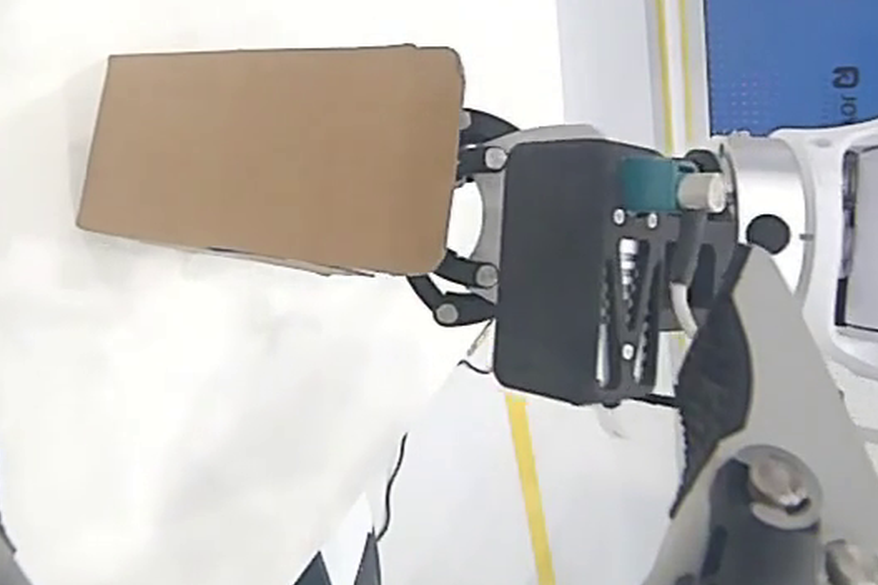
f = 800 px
Tell me how wide the cardboard at pixel (x=271, y=153) is. Report lengths in inches. Answer in JSON.
Answer: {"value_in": 3.1}
